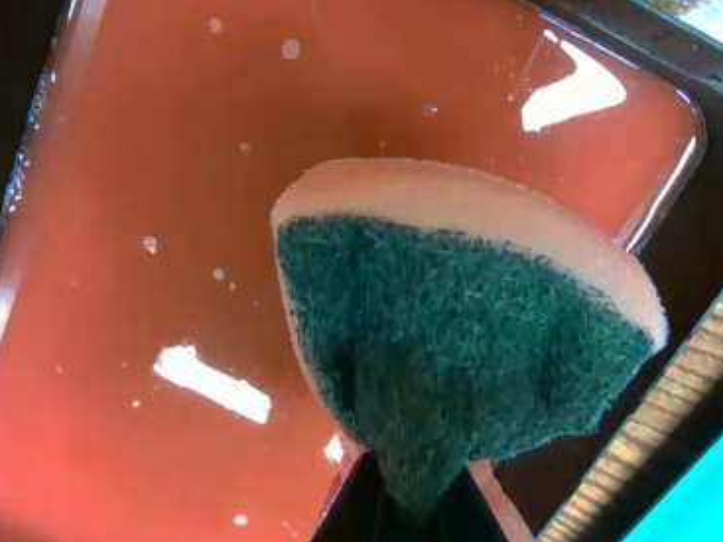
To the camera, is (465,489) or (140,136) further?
(140,136)

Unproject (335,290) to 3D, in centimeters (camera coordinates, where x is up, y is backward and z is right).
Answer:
(-0.3, -8.4, -0.3)

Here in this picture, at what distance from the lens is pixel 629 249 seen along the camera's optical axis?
18.1 centimetres

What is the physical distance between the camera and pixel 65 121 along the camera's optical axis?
187 millimetres

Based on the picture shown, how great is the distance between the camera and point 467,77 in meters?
0.170

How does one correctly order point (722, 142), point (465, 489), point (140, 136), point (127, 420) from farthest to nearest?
point (127, 420)
point (140, 136)
point (722, 142)
point (465, 489)

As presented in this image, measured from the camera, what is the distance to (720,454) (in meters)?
0.199

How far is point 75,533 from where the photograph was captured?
24.2 cm

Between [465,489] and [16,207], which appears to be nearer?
[465,489]

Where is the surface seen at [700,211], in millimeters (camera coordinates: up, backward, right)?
(16, -163, 90)

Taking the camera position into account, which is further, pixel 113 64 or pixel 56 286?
pixel 56 286

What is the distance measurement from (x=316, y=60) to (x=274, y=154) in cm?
2.9

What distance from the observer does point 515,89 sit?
6.68 inches

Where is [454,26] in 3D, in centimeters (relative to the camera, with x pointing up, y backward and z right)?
(6.4, -16.6, 2.5)

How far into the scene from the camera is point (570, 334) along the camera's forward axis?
0.082 metres

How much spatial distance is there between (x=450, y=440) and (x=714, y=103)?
0.423ft

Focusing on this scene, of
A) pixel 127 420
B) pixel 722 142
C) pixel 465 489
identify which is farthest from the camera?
pixel 127 420

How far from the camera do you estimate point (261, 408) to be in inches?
8.49

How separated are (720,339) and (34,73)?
21.5 centimetres

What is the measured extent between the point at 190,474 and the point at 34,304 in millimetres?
76

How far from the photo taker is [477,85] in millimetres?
171

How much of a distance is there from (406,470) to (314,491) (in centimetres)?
15.7

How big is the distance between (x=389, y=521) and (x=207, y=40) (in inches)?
5.58
